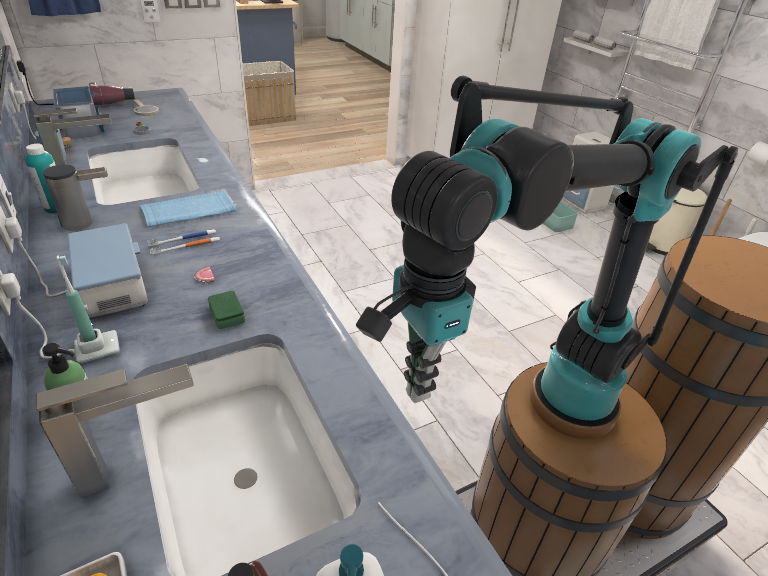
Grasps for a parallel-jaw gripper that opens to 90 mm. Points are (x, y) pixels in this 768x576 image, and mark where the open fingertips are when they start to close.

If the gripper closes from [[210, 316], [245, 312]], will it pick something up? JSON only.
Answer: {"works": true}

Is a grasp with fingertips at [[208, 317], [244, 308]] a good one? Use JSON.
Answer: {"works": true}

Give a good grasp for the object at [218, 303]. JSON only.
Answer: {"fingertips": [[208, 318], [245, 308]]}

